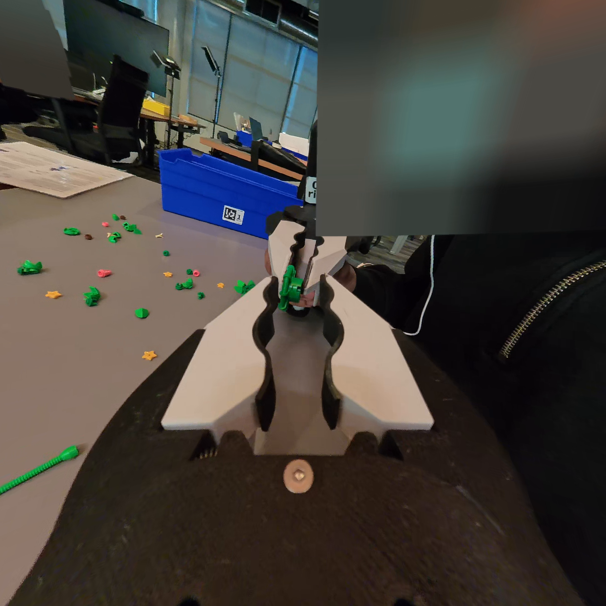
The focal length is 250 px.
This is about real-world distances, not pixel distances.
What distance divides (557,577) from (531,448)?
161 mm

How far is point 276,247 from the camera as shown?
0.20m

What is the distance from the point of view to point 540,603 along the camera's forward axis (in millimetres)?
37

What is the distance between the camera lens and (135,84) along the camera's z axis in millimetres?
1759

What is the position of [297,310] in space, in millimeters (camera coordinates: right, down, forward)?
(-7, 10, 330)

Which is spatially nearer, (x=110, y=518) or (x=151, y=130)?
(x=110, y=518)

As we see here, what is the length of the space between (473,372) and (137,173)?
12.101 ft

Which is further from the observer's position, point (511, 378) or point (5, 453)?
point (511, 378)

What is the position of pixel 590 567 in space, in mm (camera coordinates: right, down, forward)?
(136, 126, 121)

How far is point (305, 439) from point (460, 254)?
23.5 centimetres

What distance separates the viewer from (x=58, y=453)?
0.14 metres

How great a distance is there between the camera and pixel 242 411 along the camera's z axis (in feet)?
0.22

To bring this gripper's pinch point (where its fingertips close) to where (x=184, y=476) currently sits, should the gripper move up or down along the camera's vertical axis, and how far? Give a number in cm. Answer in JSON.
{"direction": "down", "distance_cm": 4.8}

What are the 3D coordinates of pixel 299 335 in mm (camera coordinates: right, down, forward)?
(-4, 39, 310)

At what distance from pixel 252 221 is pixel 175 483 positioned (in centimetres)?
53.2

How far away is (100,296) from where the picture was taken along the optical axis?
0.25 metres

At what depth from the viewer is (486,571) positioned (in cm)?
3.9

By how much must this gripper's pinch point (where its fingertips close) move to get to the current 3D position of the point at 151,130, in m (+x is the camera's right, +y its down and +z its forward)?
(-2.038, -2.305, 3.272)

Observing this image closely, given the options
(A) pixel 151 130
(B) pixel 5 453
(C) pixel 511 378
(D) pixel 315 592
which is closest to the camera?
(D) pixel 315 592

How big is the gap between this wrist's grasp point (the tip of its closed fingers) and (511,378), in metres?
0.17

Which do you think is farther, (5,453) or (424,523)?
(5,453)

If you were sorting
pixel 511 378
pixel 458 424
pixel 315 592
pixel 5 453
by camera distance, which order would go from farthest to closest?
pixel 511 378
pixel 5 453
pixel 458 424
pixel 315 592

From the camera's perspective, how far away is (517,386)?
0.18 metres

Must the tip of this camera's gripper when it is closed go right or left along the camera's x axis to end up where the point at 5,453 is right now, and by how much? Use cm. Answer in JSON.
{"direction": "left", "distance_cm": 15.9}

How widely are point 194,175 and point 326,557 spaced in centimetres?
55.0

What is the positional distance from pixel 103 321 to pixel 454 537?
27.9 cm

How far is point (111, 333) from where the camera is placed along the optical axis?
0.22 metres
